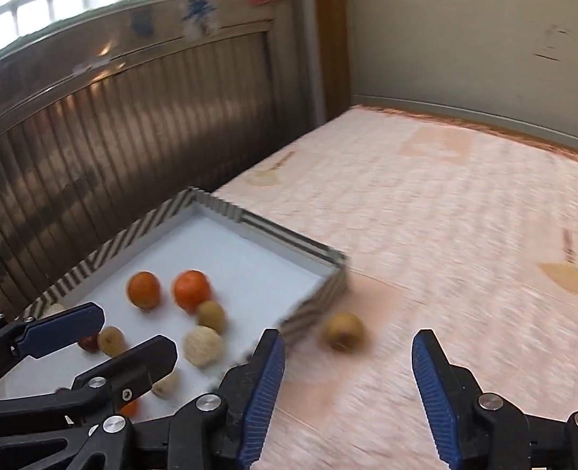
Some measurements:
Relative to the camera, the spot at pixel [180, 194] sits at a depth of 36.5 centimeters.
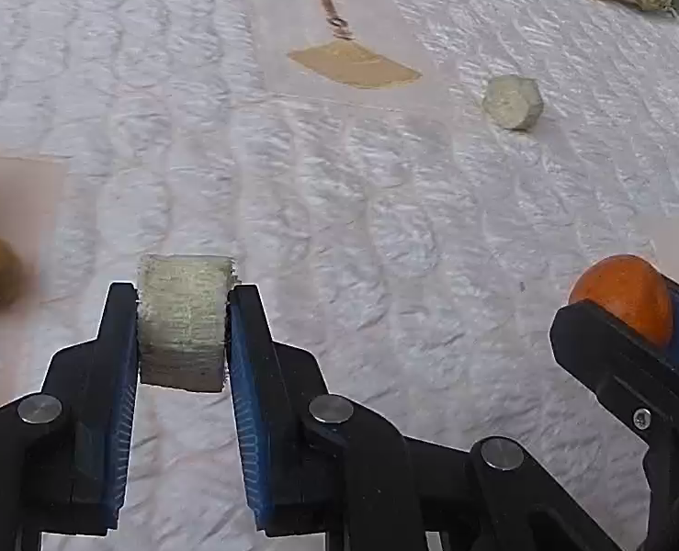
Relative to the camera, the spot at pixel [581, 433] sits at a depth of 20.8 centimeters.
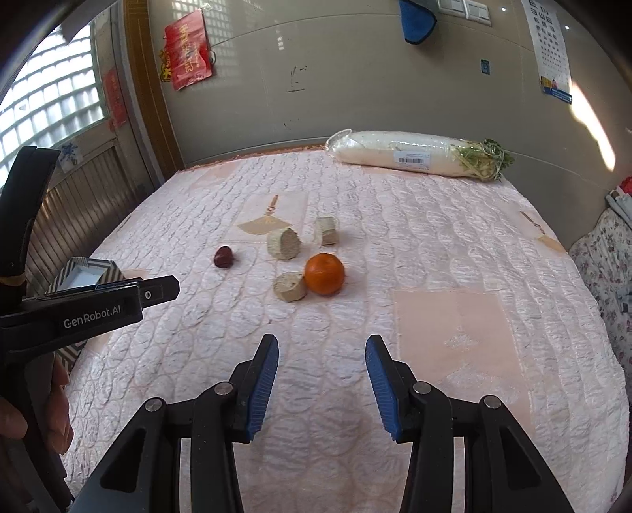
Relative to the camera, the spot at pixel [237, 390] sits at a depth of 7.5 centimeters.
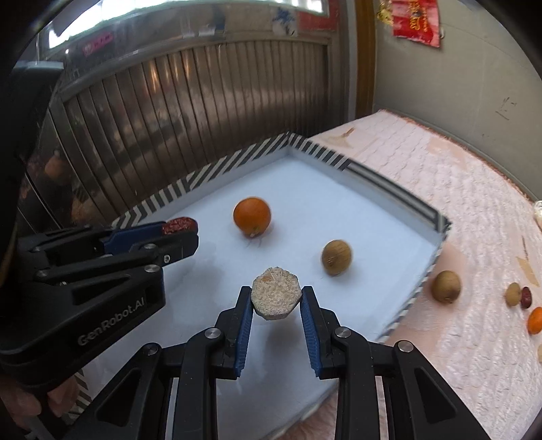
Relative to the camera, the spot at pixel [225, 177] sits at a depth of 23.2 centimeters.
